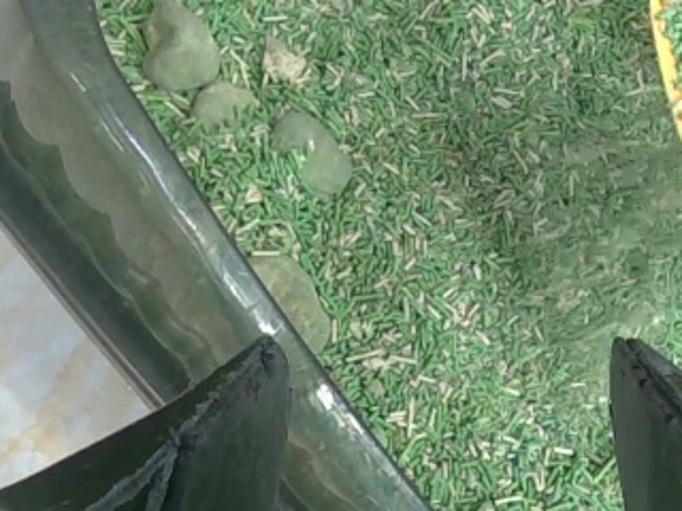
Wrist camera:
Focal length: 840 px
Between the spot at pixel (371, 248) and the spot at pixel (655, 360), what's closest to the camera? The spot at pixel (655, 360) sits closer.
How far are the spot at pixel (655, 360) and the spot at pixel (342, 269) from each other? I'd say 15.6 cm.
What distance separates the spot at pixel (163, 422) from the camera? It's about 10.8 cm away.
How far into the scene is the spot at pixel (342, 269), counting from the camera? The camera is 27.3 cm from the spot at pixel (342, 269).
